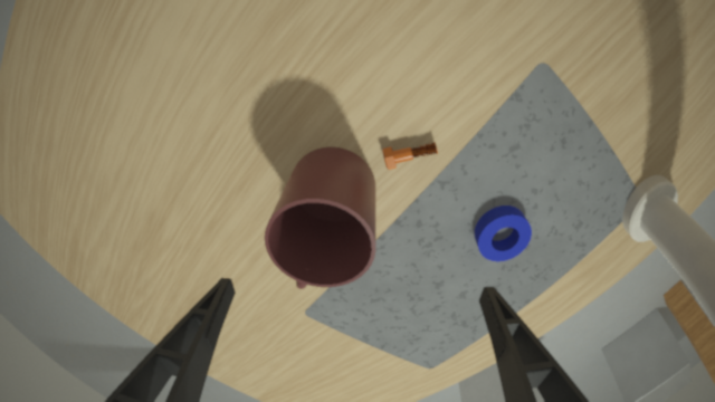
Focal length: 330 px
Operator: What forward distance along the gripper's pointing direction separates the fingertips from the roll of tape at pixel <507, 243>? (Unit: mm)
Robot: Roughly 188 millimetres.
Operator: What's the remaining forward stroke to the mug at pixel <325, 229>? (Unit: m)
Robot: Roughly 0.184 metres.
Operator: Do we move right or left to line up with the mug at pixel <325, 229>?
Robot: Left.
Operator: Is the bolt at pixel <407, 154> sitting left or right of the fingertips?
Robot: Right.
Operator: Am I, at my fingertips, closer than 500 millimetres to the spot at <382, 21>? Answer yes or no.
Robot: Yes.
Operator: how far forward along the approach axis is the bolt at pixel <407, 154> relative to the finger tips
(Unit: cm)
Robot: Roughly 18.7 centimetres.
